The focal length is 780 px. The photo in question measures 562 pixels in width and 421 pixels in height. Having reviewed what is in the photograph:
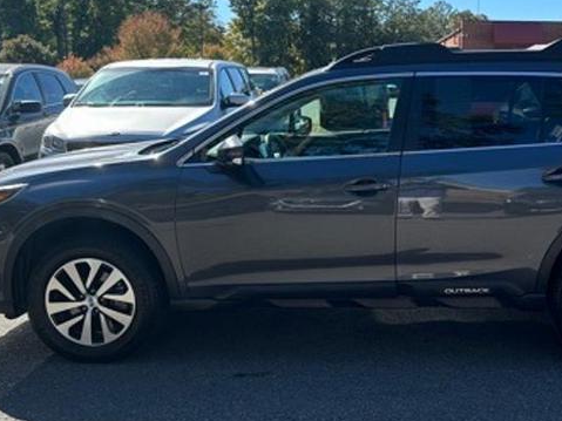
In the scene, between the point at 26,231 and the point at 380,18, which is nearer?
the point at 26,231

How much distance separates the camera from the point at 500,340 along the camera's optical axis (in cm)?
489

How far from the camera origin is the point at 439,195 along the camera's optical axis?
4286mm

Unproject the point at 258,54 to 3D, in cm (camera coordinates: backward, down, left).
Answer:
(-5618, -1120, 156)

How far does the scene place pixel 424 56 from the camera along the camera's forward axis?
4.55m

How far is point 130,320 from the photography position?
185 inches

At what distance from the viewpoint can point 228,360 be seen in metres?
4.81

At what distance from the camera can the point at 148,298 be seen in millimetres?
4663

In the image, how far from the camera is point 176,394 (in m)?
4.35

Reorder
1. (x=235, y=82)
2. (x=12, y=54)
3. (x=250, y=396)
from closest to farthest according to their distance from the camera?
(x=250, y=396), (x=235, y=82), (x=12, y=54)

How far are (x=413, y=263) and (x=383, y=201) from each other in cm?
40

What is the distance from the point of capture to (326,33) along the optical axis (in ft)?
183

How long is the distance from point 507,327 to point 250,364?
1.73 m

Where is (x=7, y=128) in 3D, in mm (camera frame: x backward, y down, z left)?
(-9879, -1002, 3265)

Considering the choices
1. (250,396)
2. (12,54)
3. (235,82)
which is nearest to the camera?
(250,396)

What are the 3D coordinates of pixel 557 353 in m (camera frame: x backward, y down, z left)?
(-4.62, 0.88, -1.68)

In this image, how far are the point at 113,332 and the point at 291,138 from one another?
1.54 m

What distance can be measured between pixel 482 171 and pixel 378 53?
990 millimetres

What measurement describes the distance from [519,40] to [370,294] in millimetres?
52912

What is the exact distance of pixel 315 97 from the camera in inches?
179

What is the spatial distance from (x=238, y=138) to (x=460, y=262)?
4.75ft

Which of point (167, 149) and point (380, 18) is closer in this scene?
point (167, 149)

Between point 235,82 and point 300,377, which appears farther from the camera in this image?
point 235,82
